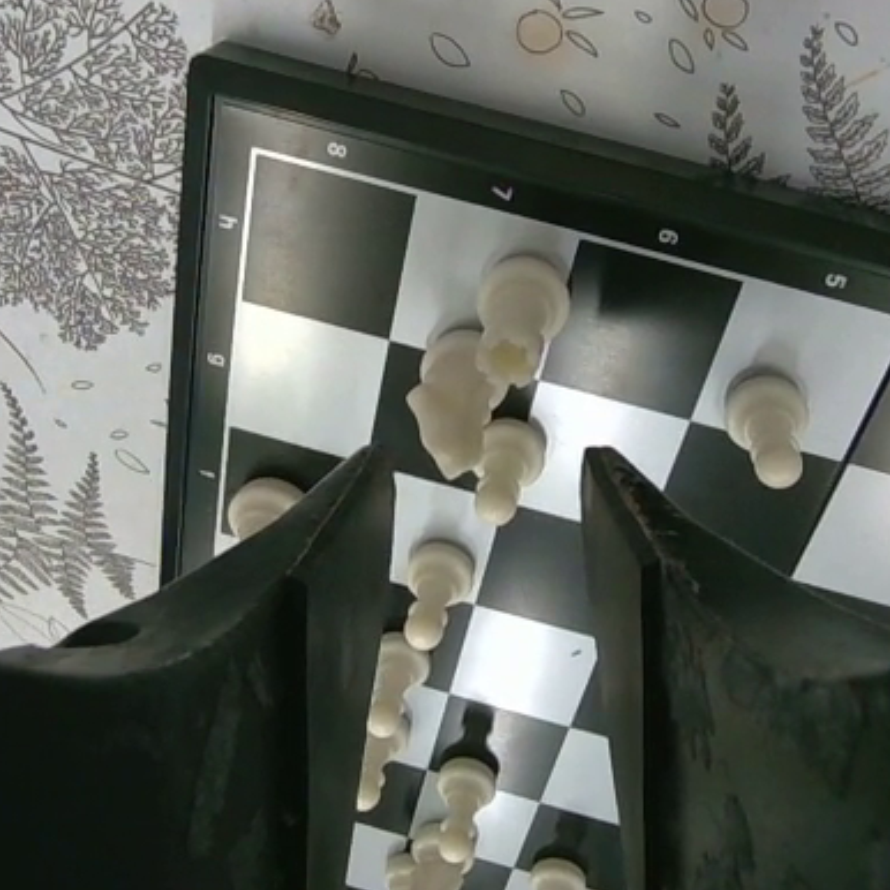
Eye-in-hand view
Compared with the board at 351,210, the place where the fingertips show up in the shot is lower.
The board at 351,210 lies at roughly 17.3cm from the camera.
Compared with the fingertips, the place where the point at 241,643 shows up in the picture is lower.
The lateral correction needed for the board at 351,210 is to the left.
